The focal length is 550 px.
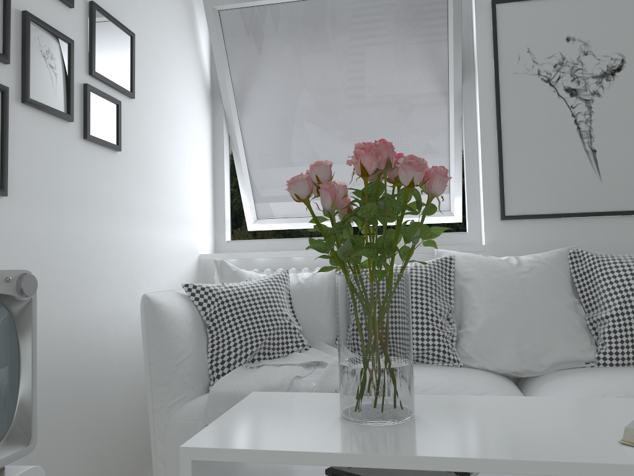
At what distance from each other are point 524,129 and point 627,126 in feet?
1.48

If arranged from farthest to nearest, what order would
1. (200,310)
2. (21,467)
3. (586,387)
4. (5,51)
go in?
(200,310)
(586,387)
(5,51)
(21,467)

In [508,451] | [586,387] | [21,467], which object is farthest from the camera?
[586,387]

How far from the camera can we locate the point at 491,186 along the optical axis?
8.67ft

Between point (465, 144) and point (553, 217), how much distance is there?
569 mm

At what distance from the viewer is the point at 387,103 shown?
9.69 feet

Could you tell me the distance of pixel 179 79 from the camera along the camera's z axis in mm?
2669

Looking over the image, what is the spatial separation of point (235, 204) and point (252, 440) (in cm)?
658

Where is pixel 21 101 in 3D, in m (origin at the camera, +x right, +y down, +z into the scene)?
(-0.86, -0.40, 1.60)

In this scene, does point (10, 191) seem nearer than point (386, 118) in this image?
Yes

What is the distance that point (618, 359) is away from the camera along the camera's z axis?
1.93m

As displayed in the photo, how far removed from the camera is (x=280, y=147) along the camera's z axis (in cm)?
316

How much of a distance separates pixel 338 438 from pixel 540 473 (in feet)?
1.17

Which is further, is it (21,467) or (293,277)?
(293,277)

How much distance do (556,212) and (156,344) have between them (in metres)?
1.88

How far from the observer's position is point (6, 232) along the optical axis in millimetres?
1528

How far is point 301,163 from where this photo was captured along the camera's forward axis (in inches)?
126

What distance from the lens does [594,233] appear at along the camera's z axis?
2.54 metres

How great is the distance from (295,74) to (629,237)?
1.83 m

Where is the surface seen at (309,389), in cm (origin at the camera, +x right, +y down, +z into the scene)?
(-2, 47, 171)

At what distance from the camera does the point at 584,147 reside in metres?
2.56

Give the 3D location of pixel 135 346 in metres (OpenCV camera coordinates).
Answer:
(-0.72, 0.43, 2.18)
